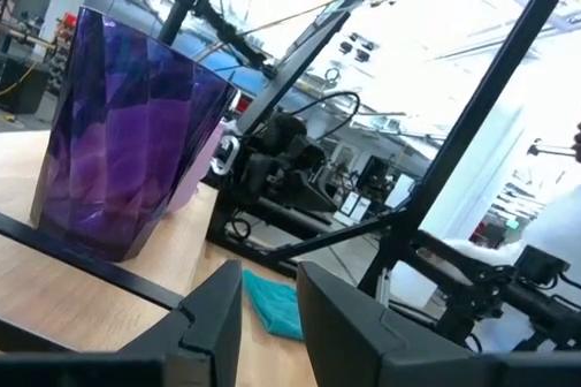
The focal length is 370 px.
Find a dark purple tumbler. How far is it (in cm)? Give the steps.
Position in the image: (145, 101)
Opposite edges: (57, 112), (180, 179)
Apparent span = √((180 - 57)² + (179 - 112)²) = 140 px
Real span ≈ 6.9 cm
Depth = focal length · real span / apparent span = 370 · 6.9 / 140 = 18.2 cm
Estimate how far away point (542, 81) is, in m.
3.77
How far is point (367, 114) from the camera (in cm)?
508.6
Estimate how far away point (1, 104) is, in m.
3.85
